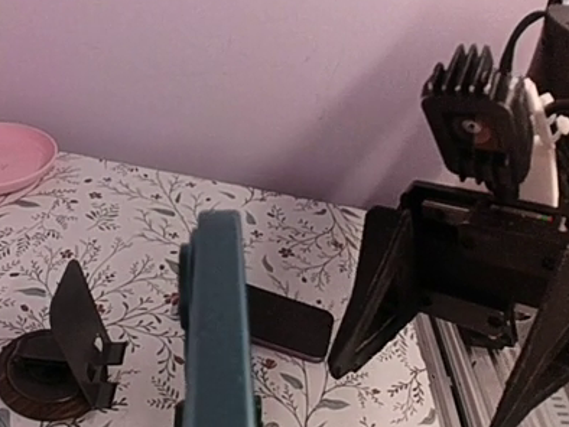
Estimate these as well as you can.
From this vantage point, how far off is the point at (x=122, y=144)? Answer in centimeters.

Its depth is about 71.2 centimeters.

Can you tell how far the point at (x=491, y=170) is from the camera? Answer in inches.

7.1 inches or so.

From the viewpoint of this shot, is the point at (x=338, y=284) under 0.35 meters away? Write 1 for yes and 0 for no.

0

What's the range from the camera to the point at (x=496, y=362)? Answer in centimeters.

48.5 centimeters, roughly.

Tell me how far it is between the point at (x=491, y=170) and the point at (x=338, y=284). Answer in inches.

Estimated: 15.0 inches.

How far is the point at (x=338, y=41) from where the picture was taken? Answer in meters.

Its depth is about 0.630 meters.

